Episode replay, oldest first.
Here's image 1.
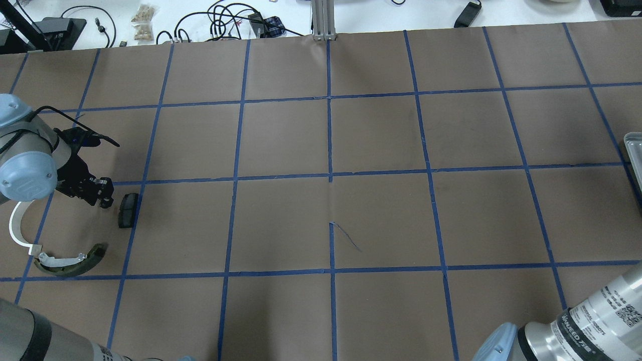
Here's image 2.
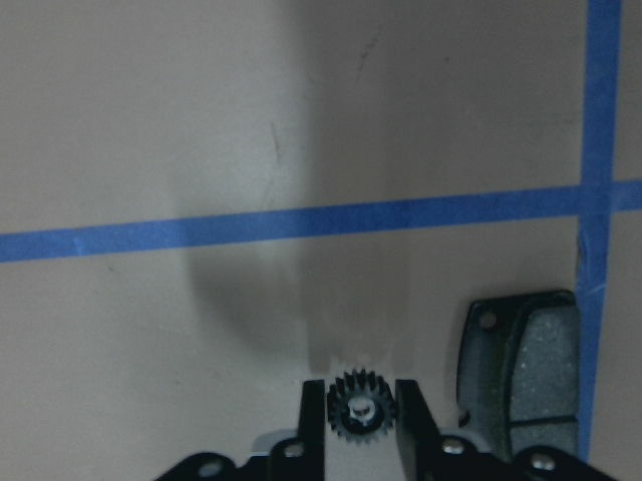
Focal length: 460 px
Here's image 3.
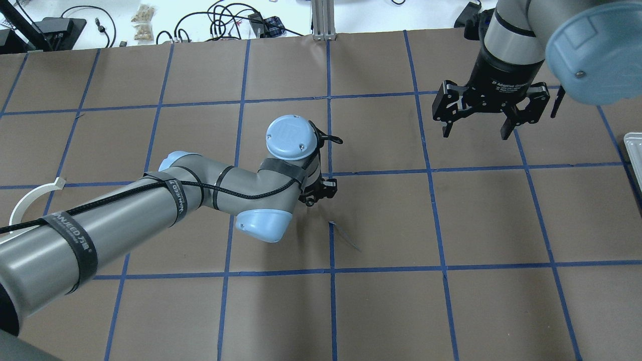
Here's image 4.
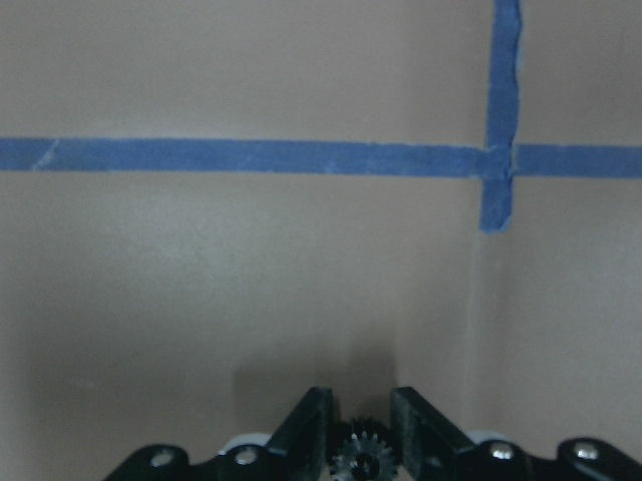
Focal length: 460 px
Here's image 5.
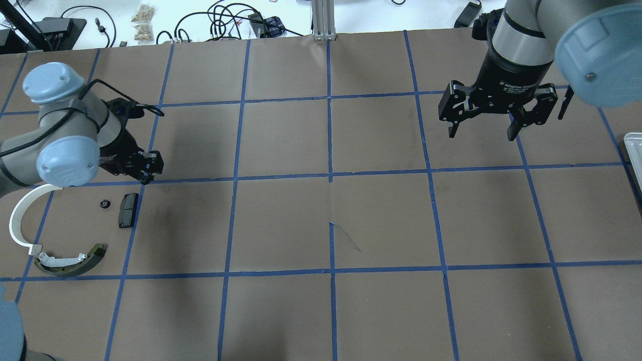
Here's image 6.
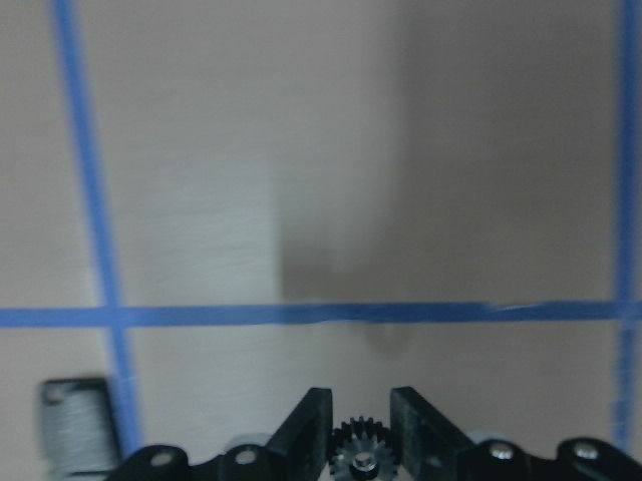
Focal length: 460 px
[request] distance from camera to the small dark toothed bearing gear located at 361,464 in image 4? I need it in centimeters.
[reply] about 14.6cm
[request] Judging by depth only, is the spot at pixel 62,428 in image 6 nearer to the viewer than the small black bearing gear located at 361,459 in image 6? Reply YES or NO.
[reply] NO
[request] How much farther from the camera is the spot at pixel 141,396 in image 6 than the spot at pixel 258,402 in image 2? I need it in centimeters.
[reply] 5.3cm
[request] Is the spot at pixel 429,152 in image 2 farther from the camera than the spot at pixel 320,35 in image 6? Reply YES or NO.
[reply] NO
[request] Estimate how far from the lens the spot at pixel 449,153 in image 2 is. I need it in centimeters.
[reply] about 14.7cm
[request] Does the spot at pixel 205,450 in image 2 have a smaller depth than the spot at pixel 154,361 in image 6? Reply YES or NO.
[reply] YES
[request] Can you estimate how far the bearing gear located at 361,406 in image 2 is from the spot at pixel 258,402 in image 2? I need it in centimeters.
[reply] about 4.3cm
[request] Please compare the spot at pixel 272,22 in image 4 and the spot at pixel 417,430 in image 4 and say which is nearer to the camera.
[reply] the spot at pixel 417,430 in image 4
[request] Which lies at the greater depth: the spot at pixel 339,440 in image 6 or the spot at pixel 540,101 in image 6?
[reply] the spot at pixel 540,101 in image 6
